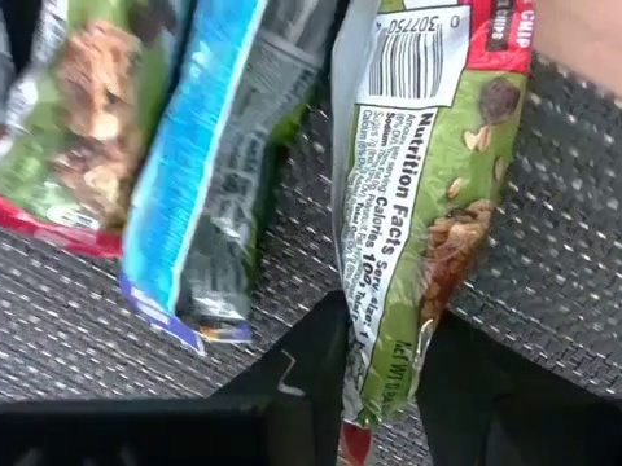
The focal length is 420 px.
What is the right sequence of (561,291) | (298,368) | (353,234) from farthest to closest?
(561,291)
(353,234)
(298,368)

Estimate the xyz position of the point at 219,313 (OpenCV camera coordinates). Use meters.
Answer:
(-0.022, 0.020, 0.104)

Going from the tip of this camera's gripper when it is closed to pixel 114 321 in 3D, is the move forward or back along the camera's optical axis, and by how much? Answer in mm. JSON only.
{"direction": "forward", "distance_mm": 25}

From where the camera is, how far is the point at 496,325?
0.113m

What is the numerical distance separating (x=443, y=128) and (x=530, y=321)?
0.214ft

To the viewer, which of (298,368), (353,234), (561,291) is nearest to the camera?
(298,368)

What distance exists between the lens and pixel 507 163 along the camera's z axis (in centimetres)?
7.7

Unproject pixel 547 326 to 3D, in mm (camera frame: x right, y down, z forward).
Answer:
(65, 26, 110)

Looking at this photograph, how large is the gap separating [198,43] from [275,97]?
18 mm

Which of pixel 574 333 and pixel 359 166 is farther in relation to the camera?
pixel 574 333

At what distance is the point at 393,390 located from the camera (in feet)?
0.275

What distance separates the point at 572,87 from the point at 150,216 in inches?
4.10

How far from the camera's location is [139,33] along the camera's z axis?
0.300 ft

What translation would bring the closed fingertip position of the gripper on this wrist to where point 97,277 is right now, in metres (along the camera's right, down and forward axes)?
(-0.082, -0.007, 0.023)

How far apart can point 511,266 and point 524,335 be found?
21mm

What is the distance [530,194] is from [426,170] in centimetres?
4.2

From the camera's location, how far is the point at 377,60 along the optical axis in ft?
0.275

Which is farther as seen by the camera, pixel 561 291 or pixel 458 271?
pixel 561 291

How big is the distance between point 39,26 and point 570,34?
125 millimetres

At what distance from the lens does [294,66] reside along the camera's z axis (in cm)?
9.0

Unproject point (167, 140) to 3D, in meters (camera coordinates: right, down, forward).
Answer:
(-0.030, -0.019, 0.090)

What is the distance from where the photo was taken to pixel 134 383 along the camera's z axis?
13.7 centimetres

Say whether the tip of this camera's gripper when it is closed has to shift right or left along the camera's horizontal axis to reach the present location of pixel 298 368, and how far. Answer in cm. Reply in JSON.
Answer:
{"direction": "left", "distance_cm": 1.9}

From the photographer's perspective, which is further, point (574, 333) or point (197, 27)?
point (574, 333)

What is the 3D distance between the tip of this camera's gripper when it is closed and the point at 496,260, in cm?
3.5

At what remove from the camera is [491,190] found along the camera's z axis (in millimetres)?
79

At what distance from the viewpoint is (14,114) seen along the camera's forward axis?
10.3 cm
